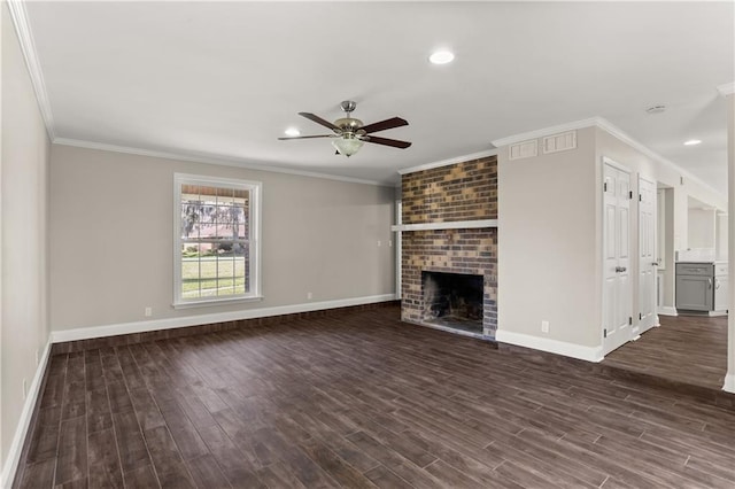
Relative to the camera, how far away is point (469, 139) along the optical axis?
4496 mm

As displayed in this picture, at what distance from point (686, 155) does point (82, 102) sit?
7.32m

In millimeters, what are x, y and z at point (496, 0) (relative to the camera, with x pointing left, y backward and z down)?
(-677, -1938, -1279)

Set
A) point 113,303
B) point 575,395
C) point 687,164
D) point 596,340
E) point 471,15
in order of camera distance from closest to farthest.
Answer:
point 471,15 → point 575,395 → point 596,340 → point 113,303 → point 687,164

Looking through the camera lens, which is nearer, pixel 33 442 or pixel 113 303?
pixel 33 442

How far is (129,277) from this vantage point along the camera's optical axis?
496 cm

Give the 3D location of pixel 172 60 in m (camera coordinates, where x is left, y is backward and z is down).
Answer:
(1.35, -2.57, -1.28)

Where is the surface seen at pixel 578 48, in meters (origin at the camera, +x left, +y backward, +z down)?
(-1.36, -2.39, -1.27)

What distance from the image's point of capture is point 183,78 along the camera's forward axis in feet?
9.37

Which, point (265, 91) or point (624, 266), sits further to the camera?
point (624, 266)

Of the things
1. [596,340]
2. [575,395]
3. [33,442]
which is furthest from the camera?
[596,340]

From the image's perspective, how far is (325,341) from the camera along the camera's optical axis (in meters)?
4.95

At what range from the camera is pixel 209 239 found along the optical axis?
18.5ft

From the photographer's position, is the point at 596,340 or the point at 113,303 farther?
the point at 113,303

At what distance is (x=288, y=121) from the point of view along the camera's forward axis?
383cm

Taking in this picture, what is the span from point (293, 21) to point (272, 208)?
14.2ft

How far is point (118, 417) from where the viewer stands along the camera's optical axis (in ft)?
9.18

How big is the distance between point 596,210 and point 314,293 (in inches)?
180

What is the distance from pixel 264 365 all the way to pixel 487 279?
9.93 ft

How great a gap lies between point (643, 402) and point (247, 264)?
529 cm

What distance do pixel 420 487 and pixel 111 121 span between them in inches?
171

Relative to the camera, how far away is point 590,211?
3.82 meters

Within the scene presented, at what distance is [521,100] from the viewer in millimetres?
3271
